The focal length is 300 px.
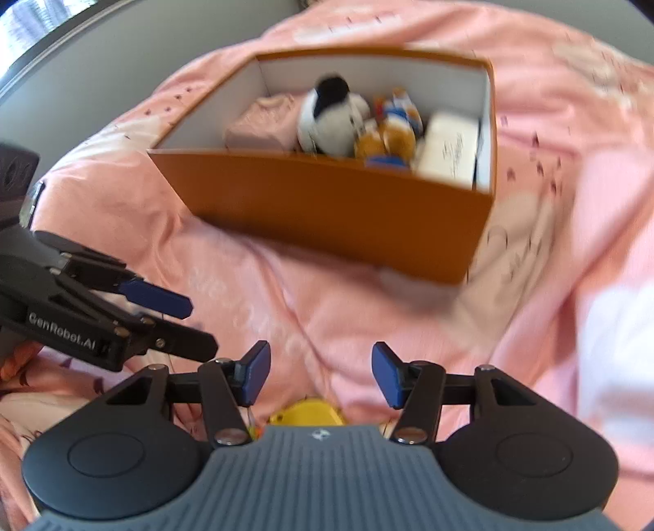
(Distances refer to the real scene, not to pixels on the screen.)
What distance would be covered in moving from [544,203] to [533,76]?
0.25 metres

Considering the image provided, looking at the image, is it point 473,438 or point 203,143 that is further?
point 203,143

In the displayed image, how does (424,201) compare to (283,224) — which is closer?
(424,201)

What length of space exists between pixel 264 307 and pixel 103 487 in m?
0.21

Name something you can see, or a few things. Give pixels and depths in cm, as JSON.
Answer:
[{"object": "orange box", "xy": [327, 204], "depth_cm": 22.3}, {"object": "white case", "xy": [449, 150], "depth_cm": 28.1}, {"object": "white-and-black plush", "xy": [330, 114], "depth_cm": 28.1}, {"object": "brown bear plush", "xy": [384, 139], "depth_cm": 27.7}, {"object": "yellow toy", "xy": [311, 413], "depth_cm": 21.1}]

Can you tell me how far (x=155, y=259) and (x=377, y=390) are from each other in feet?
0.86

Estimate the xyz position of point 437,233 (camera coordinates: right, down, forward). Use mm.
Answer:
(80, -29, 202)

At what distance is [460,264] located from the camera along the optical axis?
223 millimetres

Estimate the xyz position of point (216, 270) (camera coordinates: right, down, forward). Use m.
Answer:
(-0.096, -0.005, 0.267)

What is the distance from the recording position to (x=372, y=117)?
336 mm

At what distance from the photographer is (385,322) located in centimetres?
23.9

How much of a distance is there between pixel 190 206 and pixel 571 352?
376 millimetres

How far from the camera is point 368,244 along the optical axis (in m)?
0.25

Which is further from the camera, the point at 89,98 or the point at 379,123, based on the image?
the point at 89,98

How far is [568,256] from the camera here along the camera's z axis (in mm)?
171

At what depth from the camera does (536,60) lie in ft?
1.00

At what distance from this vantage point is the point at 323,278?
25.5 centimetres

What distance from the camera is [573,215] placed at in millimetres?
174
